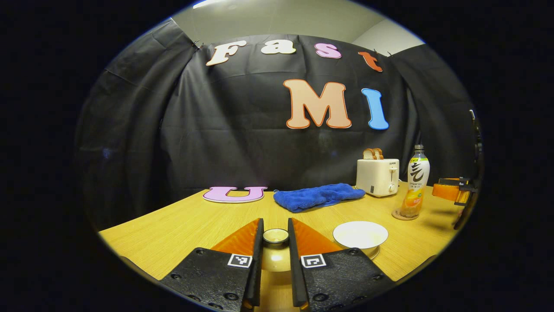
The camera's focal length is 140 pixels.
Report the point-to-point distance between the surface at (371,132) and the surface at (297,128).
~44.2 centimeters
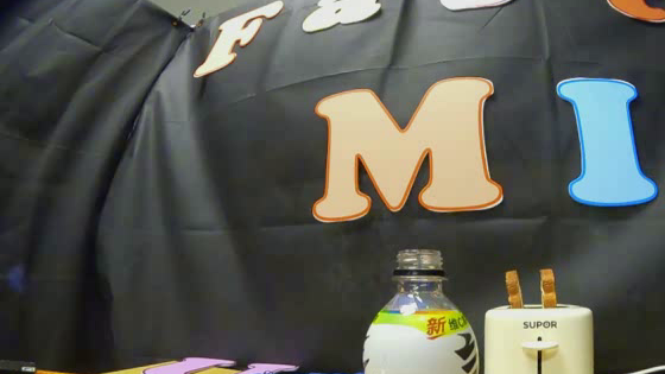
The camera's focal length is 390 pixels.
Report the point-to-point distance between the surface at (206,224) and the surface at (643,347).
~108.7 centimeters
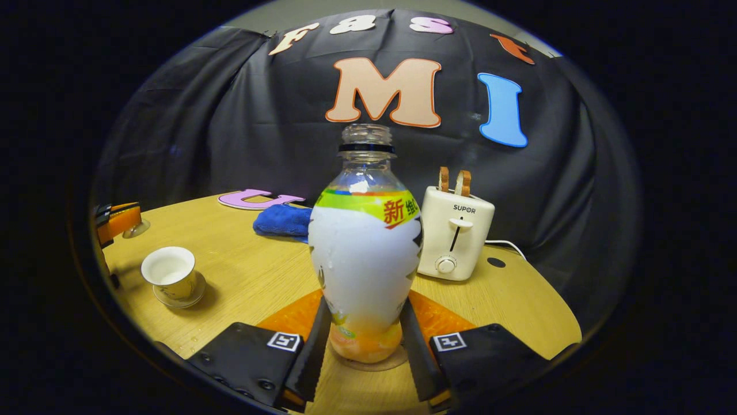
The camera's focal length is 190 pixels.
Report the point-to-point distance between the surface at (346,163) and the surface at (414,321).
~10.4 centimeters
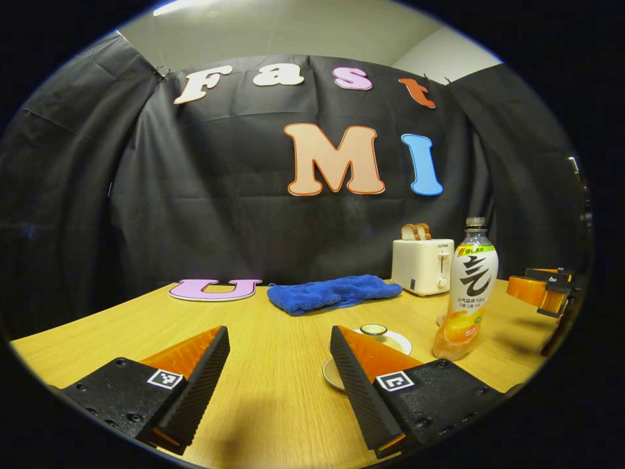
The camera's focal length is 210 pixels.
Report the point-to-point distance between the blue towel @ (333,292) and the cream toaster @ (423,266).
~24.4 centimeters
